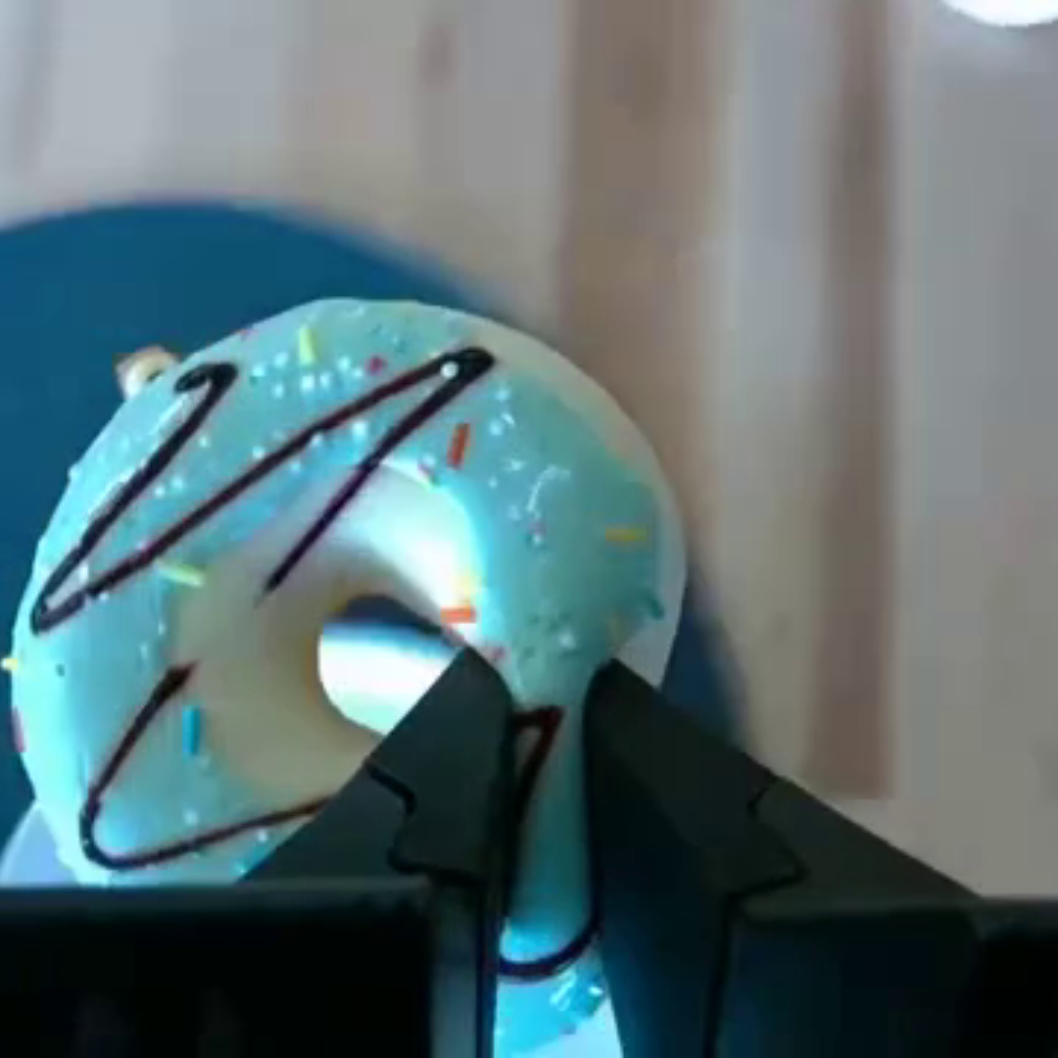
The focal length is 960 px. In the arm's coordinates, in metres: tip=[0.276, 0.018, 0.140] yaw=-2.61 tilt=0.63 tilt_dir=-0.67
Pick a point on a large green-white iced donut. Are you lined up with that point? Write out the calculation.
Large green-white iced donut: at (333, 589)
Going straight down, the gripper lands at: (659, 738)
Gap right in the image ~ -0.025 m
Gap up in the image ~ 0.013 m
Image right, in the arm's axes = (cos(yaw), sin(yaw)) = (cos(-2.61), sin(-2.61)) = (-0.862, -0.507)
Image up, in the arm's axes = (-sin(yaw), cos(yaw)) = (0.507, -0.862)
Move = gap right * image right + gap up * image up = -0.025 * (-0.862, -0.507) + 0.013 * (0.507, -0.862) = (0.028, 0.001) m
New position = tip + move = (0.276, 0.018) + (0.028, 0.001) = (0.304, 0.019) m
Distance to move = sqrt(0.028**2 + 0.001**2) = 0.028 m
Lined up (within 0.02 m)? 0.028 >= 0.02, so no
